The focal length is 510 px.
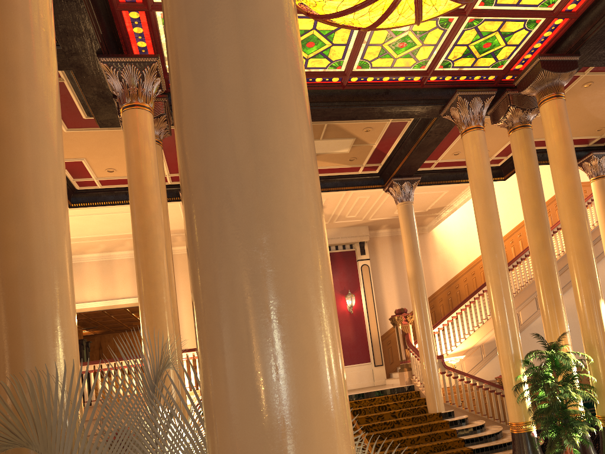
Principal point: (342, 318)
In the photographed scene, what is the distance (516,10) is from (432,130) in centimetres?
255

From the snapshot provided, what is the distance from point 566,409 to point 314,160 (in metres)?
6.42

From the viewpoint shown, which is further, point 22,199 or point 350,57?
point 350,57

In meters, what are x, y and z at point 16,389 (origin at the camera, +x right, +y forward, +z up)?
(-1.10, 1.73, -0.24)

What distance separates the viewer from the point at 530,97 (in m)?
7.95

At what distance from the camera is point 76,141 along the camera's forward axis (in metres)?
8.11

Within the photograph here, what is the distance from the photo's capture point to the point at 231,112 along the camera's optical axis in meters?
1.17

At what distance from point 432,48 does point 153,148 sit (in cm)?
396

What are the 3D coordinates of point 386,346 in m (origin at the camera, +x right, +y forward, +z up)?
(1.35, 15.75, -0.84)

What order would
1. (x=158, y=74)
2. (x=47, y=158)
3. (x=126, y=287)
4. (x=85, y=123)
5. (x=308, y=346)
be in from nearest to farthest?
(x=308, y=346) < (x=47, y=158) < (x=158, y=74) < (x=85, y=123) < (x=126, y=287)

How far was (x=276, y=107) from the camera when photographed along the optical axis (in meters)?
1.20

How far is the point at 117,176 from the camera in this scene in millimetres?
9528

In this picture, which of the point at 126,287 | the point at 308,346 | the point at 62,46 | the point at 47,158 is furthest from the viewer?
the point at 126,287

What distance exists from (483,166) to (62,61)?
224 inches

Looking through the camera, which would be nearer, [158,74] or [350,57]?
[158,74]

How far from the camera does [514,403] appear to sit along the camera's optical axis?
291 inches

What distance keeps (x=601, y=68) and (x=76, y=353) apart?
9135 mm

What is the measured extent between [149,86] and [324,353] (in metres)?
6.04

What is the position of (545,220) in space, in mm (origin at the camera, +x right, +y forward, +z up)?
(3063, 7839, 1491)

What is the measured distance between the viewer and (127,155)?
5895 mm

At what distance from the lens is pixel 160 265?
5.78 m

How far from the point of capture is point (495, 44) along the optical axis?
23.5 ft
